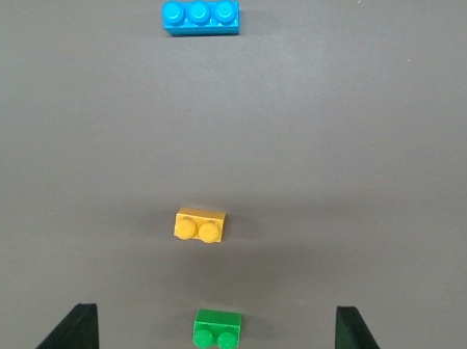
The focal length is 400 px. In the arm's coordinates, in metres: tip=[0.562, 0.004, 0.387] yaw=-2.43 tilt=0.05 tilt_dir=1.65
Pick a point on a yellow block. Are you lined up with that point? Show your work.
Yellow block: at (196, 224)
Spot straight below the gripper: (246, 170)
Gap right in the picture ≈ -0.065 m
Gap up in the picture ≈ -0.064 m
Picture right, in the arm's axes = (cos(yaw), sin(yaw)) = (cos(-2.43), sin(-2.43)) = (-0.757, -0.653)
Picture up, in the arm's axes = (-sin(yaw), cos(yaw)) = (0.653, -0.757)
Move = gap right * picture right + gap up * picture up = -0.065 * (-0.757, -0.653) + (-0.064) * (0.653, -0.757) = (0.007, 0.091) m
Target = tip + move = (0.562, 0.004) + (0.007, 0.091) = (0.569, 0.095) m
Length of the move = sqrt(0.007^2 + 0.091^2) = 0.091 m
Lined up (within 0.02 m)? 0.091 >= 0.02, so no
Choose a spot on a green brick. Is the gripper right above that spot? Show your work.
Green brick: at (216, 326)
Spot straight below the gripper: (246, 170)
Gap right in the picture ≈ -0.042 m
Gap up in the picture ≈ -0.208 m
Picture right, in the arm's axes = (cos(yaw), sin(yaw)) = (cos(-2.43), sin(-2.43)) = (-0.757, -0.653)
Picture up, in the arm's axes = (-sin(yaw), cos(yaw)) = (0.653, -0.757)
Move = gap right * picture right + gap up * picture up = -0.042 * (-0.757, -0.653) + (-0.208) * (0.653, -0.757) = (-0.104, 0.185) m
Target = tip + move = (0.562, 0.004) + (-0.104, 0.185) = (0.458, 0.189) m
Length of the move = sqrt((-0.104)^2 + 0.185^2) = 0.212 m
Lined up (within 0.02 m)? 0.212 >= 0.02, so no
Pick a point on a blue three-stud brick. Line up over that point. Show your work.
Blue three-stud brick: at (198, 17)
Spot straight below the gripper: (246, 170)
Gap right in the picture ≈ -0.055 m
Gap up in the picture ≈ 0.197 m
Picture right, in the arm's axes = (cos(yaw), sin(yaw)) = (cos(-2.43), sin(-2.43)) = (-0.757, -0.653)
Picture up, in the arm's axes = (-sin(yaw), cos(yaw)) = (0.653, -0.757)
Move = gap right * picture right + gap up * picture up = -0.055 * (-0.757, -0.653) + 0.197 * (0.653, -0.757) = (0.170, -0.113) m
Target = tip + move = (0.562, 0.004) + (0.170, -0.113) = (0.732, -0.109) m
Length of the move = sqrt(0.170^2 + (-0.113)^2) = 0.204 m
Lined up to begin with (within 0.02 m)? 0.204 >= 0.02, so no
